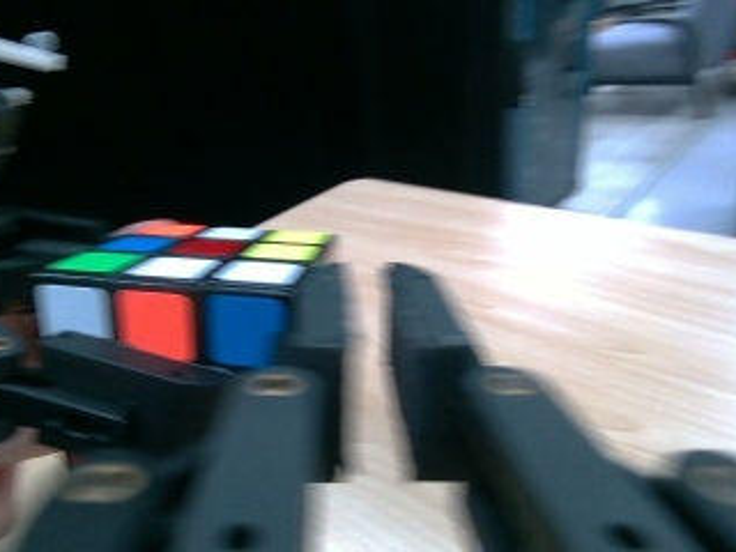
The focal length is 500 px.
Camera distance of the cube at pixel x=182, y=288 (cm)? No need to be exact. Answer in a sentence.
The depth is 8 cm.

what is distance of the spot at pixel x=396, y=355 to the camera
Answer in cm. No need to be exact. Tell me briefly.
Looks like 9 cm.

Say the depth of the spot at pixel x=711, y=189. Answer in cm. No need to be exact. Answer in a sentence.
Its depth is about 201 cm.

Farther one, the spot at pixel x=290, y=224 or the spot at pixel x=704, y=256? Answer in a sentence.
I think the spot at pixel x=290, y=224.

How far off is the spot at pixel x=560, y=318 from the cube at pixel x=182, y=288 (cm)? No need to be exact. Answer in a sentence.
My estimate is 33 cm.

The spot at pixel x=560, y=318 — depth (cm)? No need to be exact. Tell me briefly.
Maybe 36 cm.

